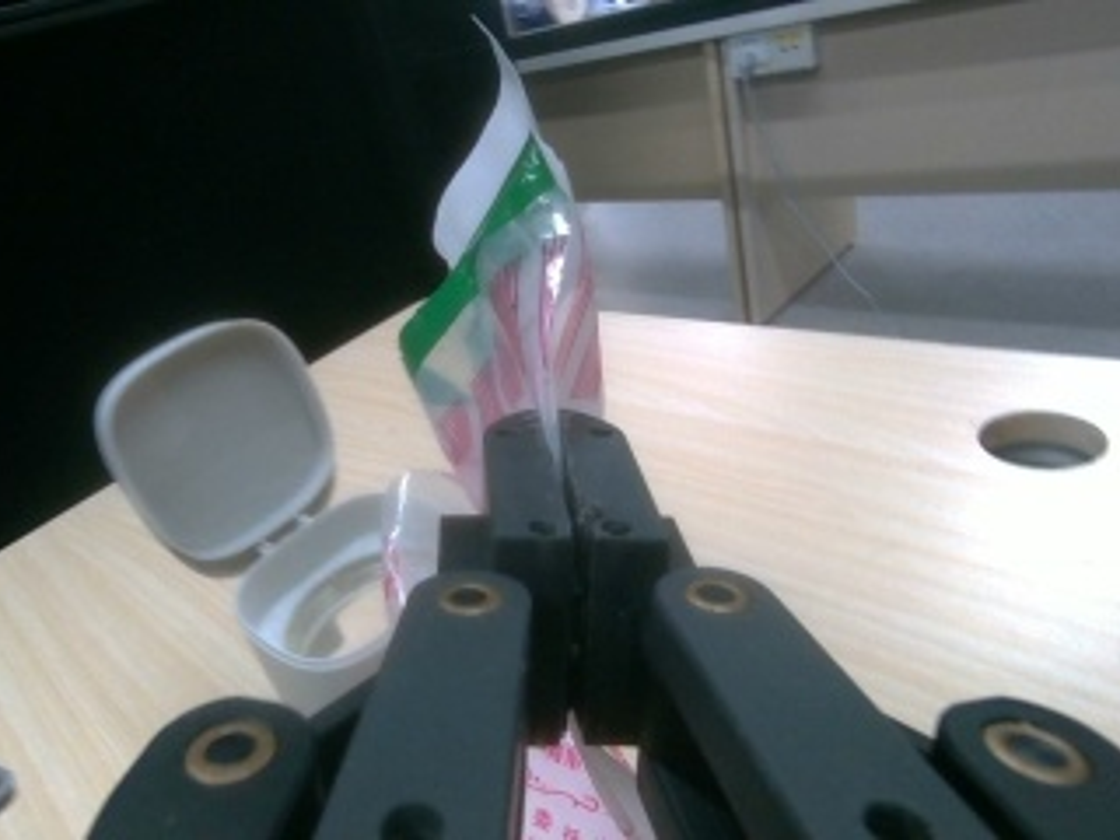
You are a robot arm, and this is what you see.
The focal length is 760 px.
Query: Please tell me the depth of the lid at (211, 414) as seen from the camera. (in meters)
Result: The lid at (211, 414) sits about 0.264 meters away.
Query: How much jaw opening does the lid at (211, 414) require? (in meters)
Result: I'd put it at 0.074 meters.
